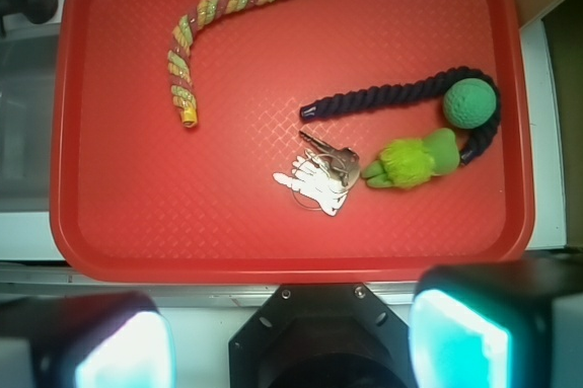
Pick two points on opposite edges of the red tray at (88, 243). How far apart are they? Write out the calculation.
Real size ≈ 40.6 cm
Edges: (54, 116), (526, 116)
Size in pixels = 526 - 54 = 472 px
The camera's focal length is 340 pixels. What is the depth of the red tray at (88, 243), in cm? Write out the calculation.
Depth = focal length · real size / size in pixels = 340 · 40.6 / 472 = 29.2 cm
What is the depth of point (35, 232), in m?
0.283
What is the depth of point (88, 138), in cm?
28.4
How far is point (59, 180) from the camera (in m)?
0.267
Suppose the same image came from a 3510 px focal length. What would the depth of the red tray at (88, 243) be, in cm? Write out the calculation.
Depth = focal length · real size / size in pixels = 3510 · 40.6 / 472 = 301.9 cm
